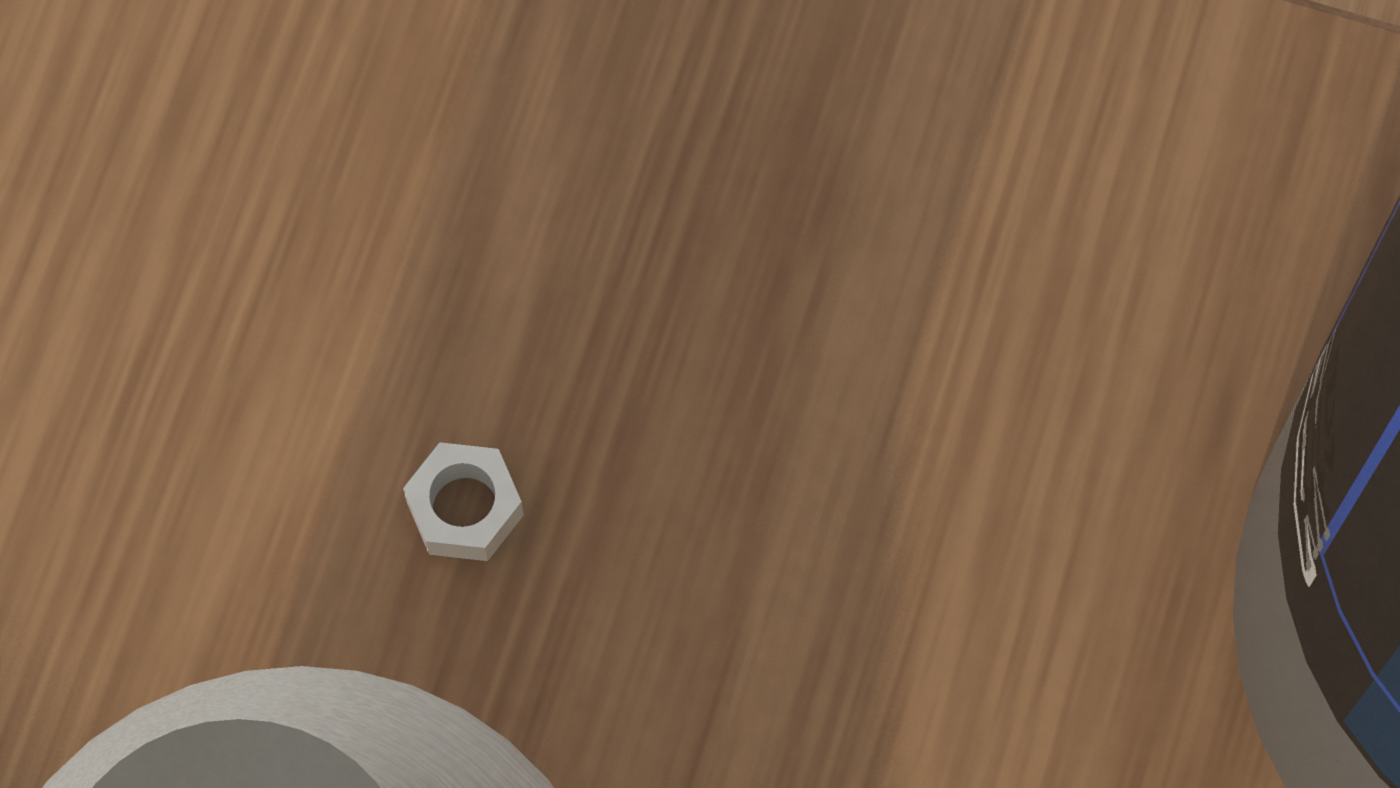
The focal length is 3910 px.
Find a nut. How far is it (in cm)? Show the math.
Pixel: (458, 467)
Edges: (439, 444), (488, 559)
Size in the image = √((488 − 439)² + (559 − 444)²) = 125 px
True size ≈ 1.6 cm
Depth = focal length × true size ÷ size in the image = 3910 × 1.6 ÷ 125 = 50.0 cm
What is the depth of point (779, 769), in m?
0.482
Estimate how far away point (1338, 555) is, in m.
0.416
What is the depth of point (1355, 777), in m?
0.450
